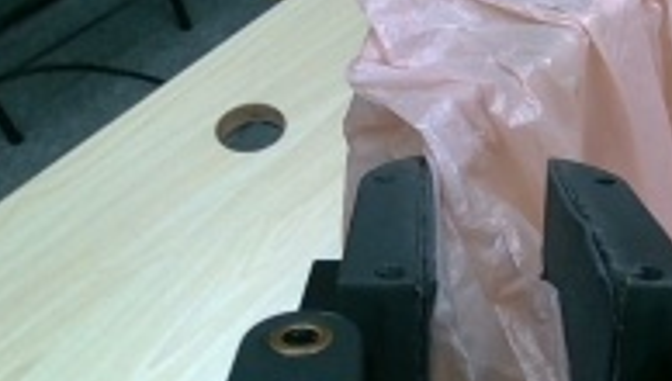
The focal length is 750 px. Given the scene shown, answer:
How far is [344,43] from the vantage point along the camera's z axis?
604mm

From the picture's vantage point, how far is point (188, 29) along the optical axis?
1.667m

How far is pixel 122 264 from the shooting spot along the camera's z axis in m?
0.477

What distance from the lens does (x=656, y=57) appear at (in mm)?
152

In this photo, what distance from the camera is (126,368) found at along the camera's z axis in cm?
42.9

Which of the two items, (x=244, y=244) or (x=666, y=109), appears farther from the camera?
(x=244, y=244)

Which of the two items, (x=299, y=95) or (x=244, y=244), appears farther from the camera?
(x=299, y=95)

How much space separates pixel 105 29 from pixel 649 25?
165.6 cm

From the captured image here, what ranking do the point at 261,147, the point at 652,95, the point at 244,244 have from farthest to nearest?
the point at 261,147, the point at 244,244, the point at 652,95

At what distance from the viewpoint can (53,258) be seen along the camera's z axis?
486 mm

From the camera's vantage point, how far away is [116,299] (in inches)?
18.15

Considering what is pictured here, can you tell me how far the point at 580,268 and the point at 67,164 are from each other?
500mm

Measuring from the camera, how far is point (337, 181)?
509 millimetres

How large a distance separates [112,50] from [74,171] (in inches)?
46.01

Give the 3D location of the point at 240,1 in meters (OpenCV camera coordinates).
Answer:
(-0.207, -0.424, 1.720)

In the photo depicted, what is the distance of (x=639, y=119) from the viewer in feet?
0.485

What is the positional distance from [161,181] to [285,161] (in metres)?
0.084

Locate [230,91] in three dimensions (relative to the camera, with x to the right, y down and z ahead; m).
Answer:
(-0.077, -0.074, 0.576)

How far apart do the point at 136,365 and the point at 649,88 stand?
350 millimetres

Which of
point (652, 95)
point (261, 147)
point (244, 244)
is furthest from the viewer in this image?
point (261, 147)

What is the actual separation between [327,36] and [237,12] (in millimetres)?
1135

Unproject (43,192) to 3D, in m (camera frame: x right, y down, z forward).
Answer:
(-0.191, 0.001, 0.523)

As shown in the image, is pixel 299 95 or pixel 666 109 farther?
pixel 299 95
